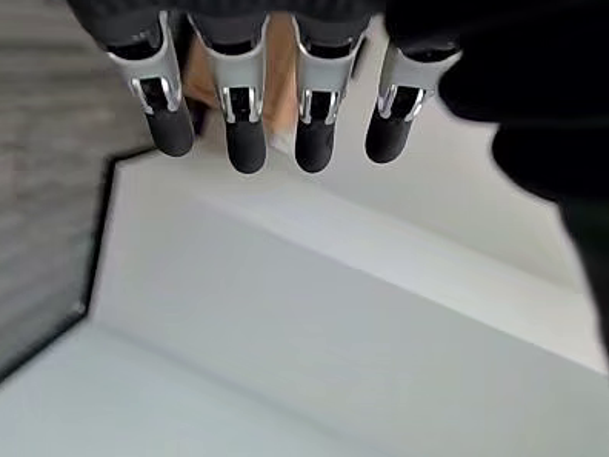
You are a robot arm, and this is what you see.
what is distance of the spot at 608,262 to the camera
0.07 metres
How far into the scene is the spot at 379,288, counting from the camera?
1.22 metres
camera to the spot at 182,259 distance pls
1.33 metres
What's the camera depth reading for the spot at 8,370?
1.23 metres
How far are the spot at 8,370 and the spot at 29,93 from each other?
0.75 metres
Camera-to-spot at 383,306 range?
1.23 metres
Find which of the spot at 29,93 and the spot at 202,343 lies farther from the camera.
The spot at 202,343
